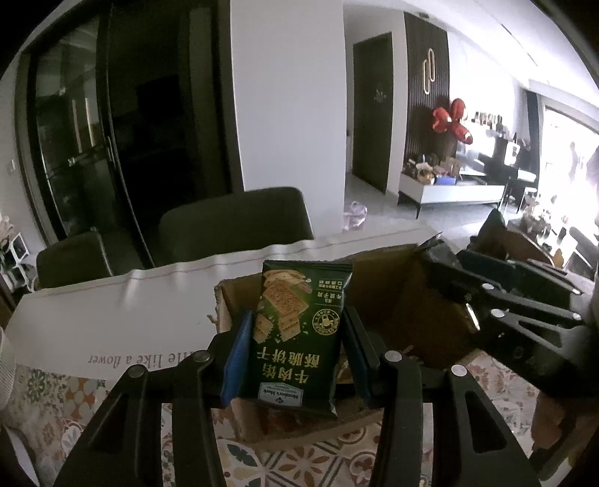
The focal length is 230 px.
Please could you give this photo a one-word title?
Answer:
Grasp
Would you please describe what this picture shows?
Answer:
Black gripper fingers are around a green snack packet in front of an open cardboard box on a table with a patterned covering, with chairs and a bright living area in the background.
Tell me how far into the scene the open cardboard box at 386,296 sits, measured from the camera. Measure in millimetres.
Answer:
282 mm
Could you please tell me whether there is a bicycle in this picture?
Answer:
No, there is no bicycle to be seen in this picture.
